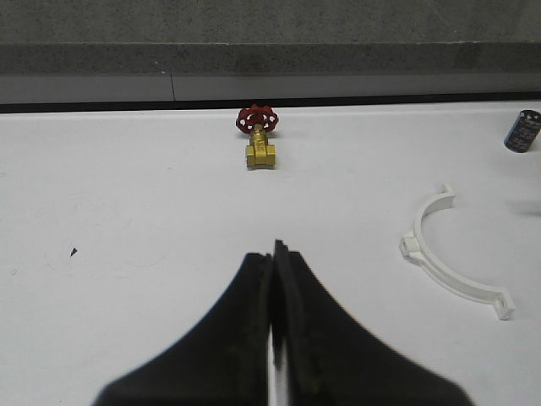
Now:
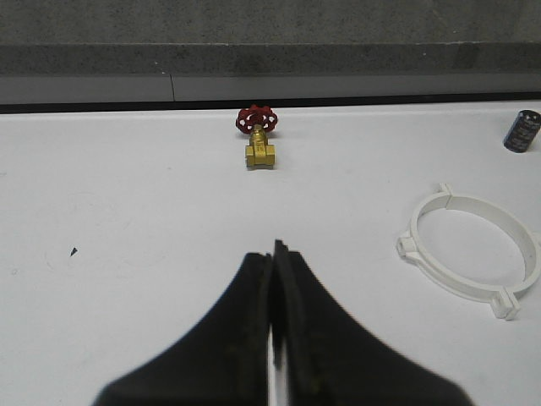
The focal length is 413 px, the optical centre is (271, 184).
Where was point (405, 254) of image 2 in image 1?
[408, 254]
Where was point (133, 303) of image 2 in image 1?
[134, 303]
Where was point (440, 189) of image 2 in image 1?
[445, 190]
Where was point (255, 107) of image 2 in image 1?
[256, 107]
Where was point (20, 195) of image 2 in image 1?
[20, 195]
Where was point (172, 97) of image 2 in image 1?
[173, 97]
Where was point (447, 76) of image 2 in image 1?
[448, 76]
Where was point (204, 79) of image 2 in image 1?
[205, 78]
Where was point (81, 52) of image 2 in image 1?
[81, 51]
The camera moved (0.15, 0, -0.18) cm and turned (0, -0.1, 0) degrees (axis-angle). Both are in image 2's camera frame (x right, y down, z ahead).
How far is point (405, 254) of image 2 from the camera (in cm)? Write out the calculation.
Same point in image 1: (408, 254)
Lens distortion: small
With the camera's turn undone = (408, 254) rotated by (0, 0.1, 0) degrees = (409, 254)
Shift in x = 409 - 405 = 4 px, too small to triangulate
Estimated depth ≈ 39.8 cm
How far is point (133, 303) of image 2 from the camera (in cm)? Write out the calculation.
Same point in image 1: (134, 303)
Lens distortion: small
With the camera's turn undone = (134, 303) rotated by (0, 0.1, 0) degrees = (135, 303)
Shift in x = 135 - 133 = 2 px, too small to triangulate
Estimated depth ≈ 36.3 cm
